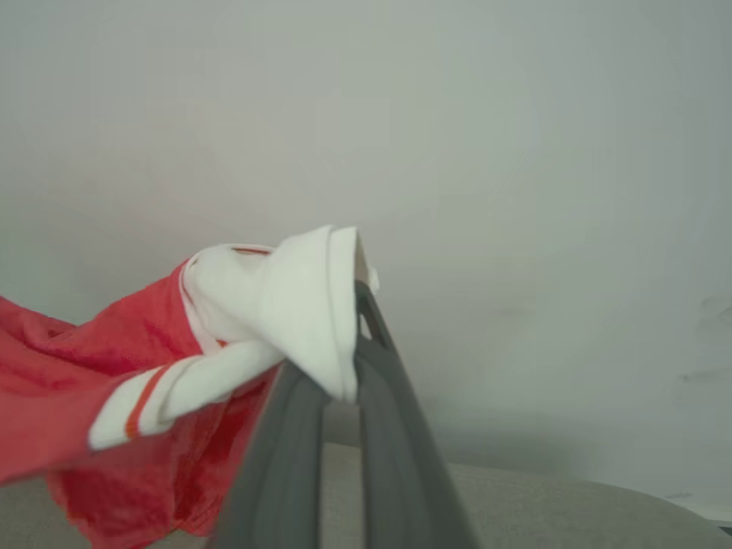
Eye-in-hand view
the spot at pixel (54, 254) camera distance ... 33 centimetres.
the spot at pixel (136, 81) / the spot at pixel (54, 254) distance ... 21 centimetres.
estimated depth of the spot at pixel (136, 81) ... 24 centimetres.
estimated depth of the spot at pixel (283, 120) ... 25 centimetres.
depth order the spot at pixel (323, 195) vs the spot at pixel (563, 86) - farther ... The spot at pixel (323, 195).
